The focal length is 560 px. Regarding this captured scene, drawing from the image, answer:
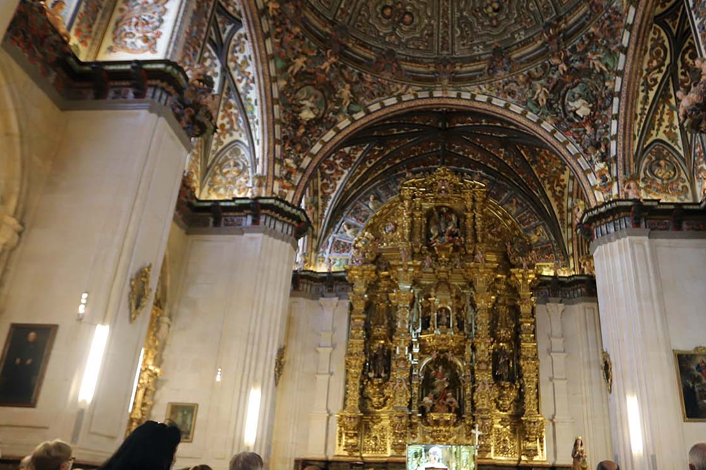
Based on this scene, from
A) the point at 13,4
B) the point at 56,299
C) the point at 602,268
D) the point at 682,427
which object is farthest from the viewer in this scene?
the point at 602,268

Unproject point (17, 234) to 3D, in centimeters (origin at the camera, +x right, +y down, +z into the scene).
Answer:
(-471, 3, 844)

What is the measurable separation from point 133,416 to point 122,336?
13.9 feet

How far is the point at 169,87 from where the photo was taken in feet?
30.8

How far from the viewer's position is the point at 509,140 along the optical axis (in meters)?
18.3

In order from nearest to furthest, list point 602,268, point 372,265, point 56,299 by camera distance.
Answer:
point 56,299 → point 602,268 → point 372,265

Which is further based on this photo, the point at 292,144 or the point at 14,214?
the point at 292,144

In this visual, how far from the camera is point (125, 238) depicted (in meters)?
8.42

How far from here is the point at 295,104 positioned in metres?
15.2

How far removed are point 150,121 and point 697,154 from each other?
1163cm

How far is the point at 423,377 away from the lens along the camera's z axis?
59.6 ft

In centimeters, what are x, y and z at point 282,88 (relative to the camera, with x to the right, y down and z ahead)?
(-172, -364, 1482)

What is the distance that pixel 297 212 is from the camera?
14.0 metres

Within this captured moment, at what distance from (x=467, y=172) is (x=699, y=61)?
11765 mm

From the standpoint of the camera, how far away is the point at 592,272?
18.0m

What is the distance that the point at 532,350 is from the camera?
57.1 feet

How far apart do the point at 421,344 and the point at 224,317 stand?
7681 mm

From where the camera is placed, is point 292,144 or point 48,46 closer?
point 48,46

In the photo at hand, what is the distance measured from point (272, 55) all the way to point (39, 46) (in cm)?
622

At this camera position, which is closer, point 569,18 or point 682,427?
point 682,427

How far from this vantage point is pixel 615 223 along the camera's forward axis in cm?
1286

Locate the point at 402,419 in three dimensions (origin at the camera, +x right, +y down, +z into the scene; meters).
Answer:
(1.57, 5.80, 17.00)

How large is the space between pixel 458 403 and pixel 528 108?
366 inches
